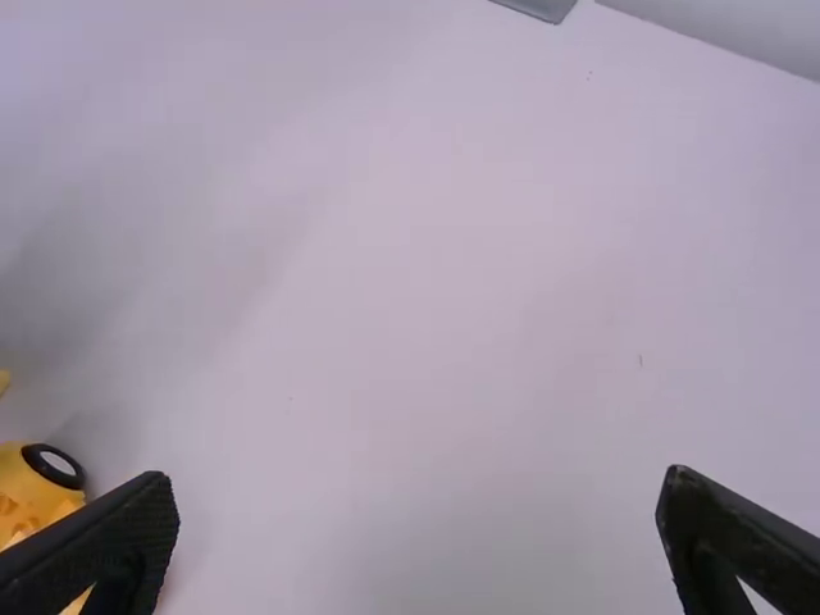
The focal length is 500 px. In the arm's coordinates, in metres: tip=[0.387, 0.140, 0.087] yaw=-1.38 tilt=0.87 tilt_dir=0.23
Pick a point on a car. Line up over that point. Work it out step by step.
Car: at (32, 493)
Where the gripper would land: (433, 519)
Error right in the image ~ -0.156 m
Error up in the image ~ 0.010 m
Image right, in the arm's axes = (cos(yaw), sin(yaw)) = (cos(-1.38), sin(-1.38)) = (0.190, -0.982)
Image up, in the arm's axes = (-sin(yaw), cos(yaw)) = (0.982, 0.190)
Move = error right * image right + error up * image up = -0.156 * (0.190, -0.982) + 0.010 * (0.982, 0.190) = (-0.020, 0.155) m
New position = tip + move = (0.387, 0.140) + (-0.020, 0.155) = (0.367, 0.295) m
Length of the move = sqrt((-0.020)**2 + 0.155**2) = 0.156 m
Lined up already (within 0.02 m)? 0.156 >= 0.02, so no
